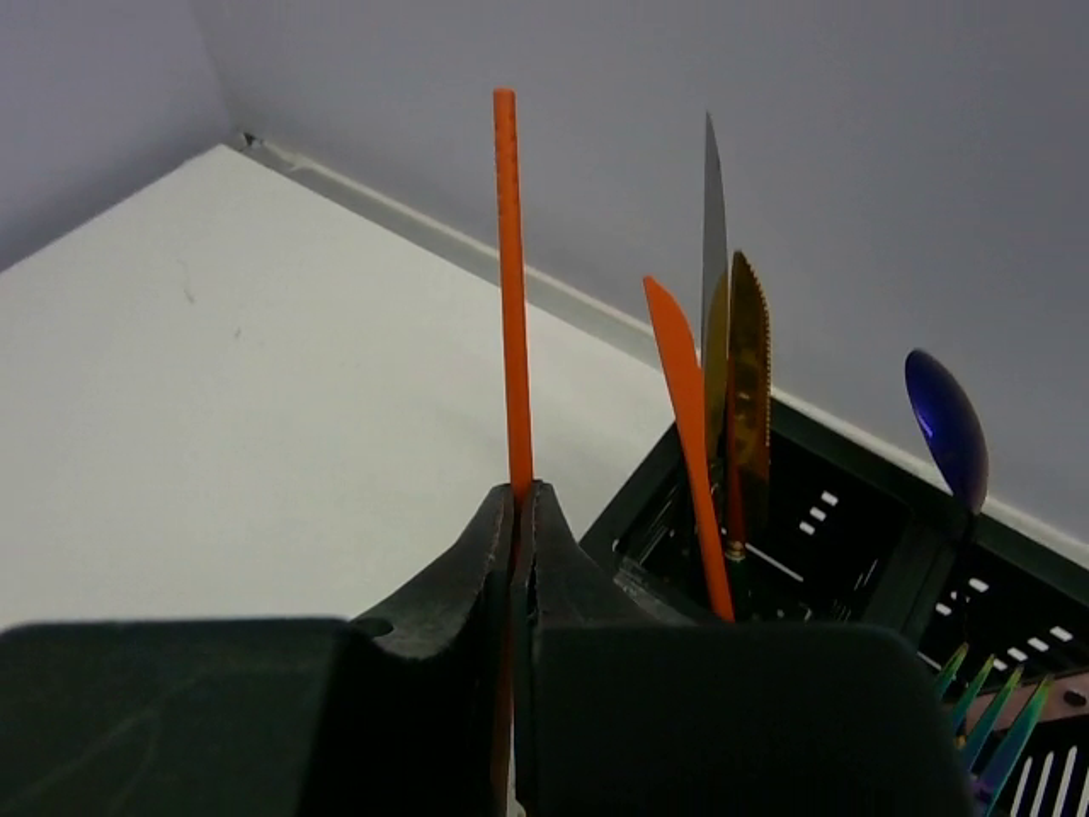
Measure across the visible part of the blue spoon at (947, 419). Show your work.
Physical size ≈ 5.3 cm
Edges: (919, 350), (982, 504)
Size in pixels = √((982 - 919)² + (504 - 350)²) = 166 px
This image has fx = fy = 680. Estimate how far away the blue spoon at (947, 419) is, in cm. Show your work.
Distance = focal length × physical size / size in pixels = 680 × 5.3 / 166 = 21.7 cm
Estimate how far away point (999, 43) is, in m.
0.243
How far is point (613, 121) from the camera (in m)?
0.367
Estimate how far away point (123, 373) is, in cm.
41.6
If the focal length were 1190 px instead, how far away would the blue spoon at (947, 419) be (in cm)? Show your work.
Distance = focal length × physical size / size in pixels = 1190 × 5.3 / 166 = 38.0 cm
